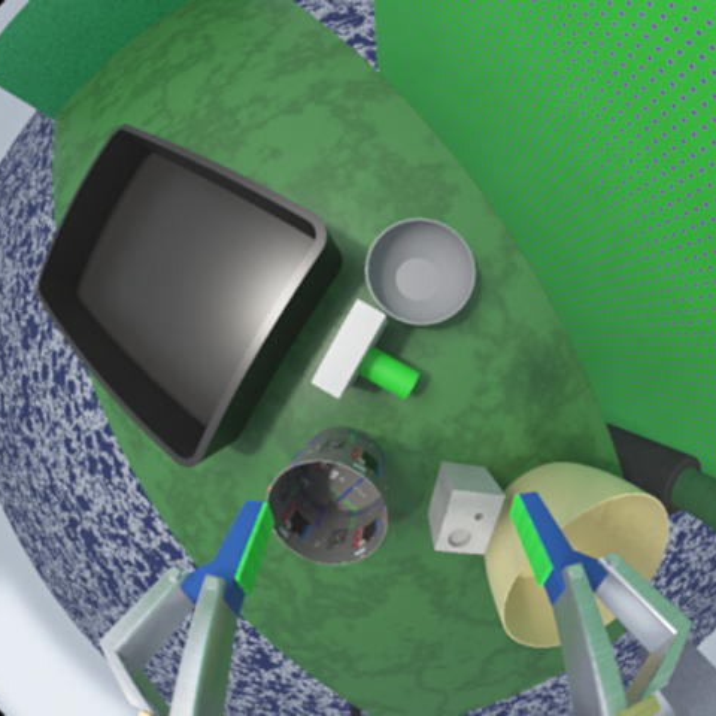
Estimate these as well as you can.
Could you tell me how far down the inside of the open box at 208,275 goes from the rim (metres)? 0.073
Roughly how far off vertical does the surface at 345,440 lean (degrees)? 1
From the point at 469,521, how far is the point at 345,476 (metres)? 0.131
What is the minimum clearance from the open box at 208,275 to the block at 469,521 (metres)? 0.191
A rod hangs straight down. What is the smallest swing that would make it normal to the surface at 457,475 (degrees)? 90
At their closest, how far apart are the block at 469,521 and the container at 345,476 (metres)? 0.050
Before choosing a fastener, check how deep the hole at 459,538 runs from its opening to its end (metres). 0.009
